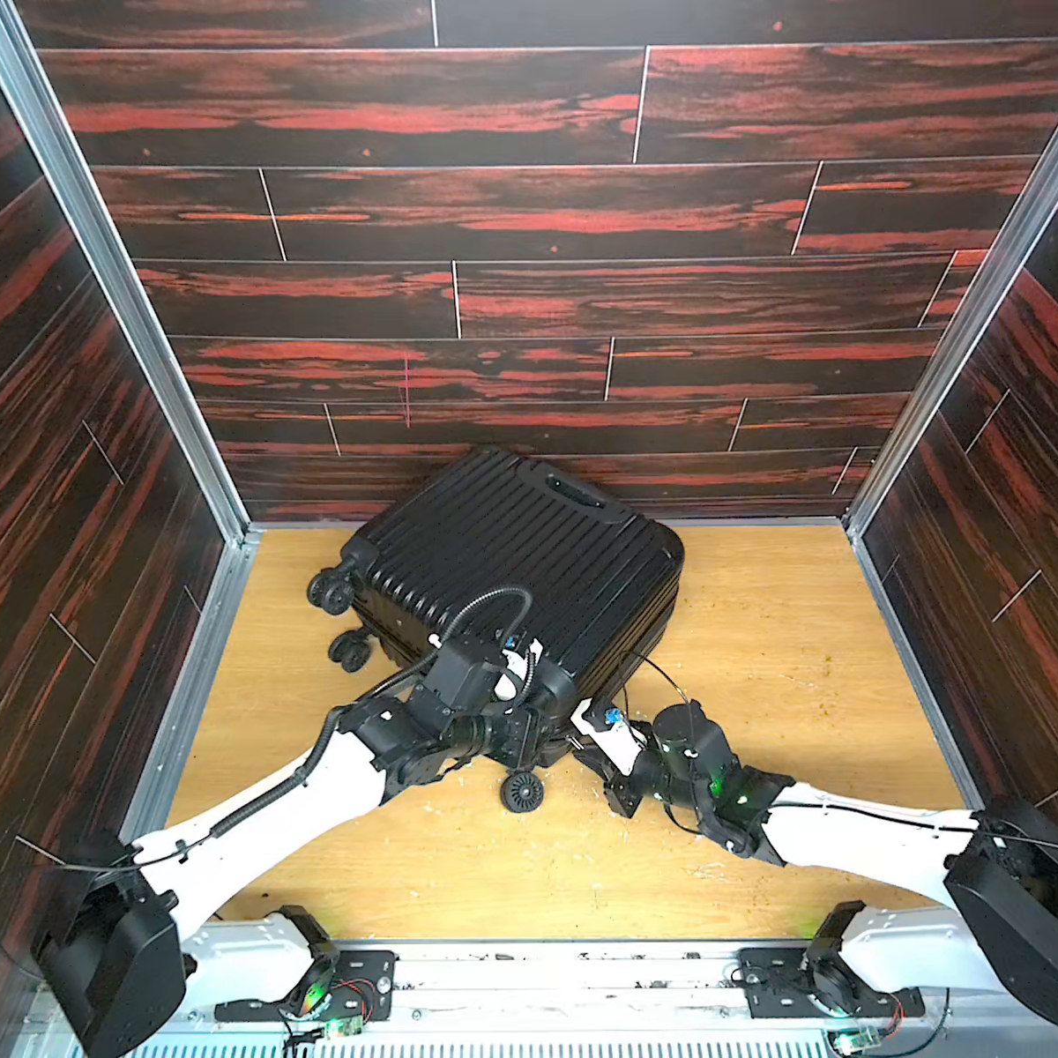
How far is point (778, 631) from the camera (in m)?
1.081
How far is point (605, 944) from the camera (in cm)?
79.0
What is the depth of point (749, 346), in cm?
96.5
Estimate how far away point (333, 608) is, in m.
0.887
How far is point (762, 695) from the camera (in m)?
0.995
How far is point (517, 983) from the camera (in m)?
0.769
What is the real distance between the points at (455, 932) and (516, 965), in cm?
8.3
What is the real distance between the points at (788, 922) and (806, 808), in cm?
30.1
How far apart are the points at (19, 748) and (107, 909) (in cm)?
38.4
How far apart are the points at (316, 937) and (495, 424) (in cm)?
76.3
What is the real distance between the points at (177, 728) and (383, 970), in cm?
49.9
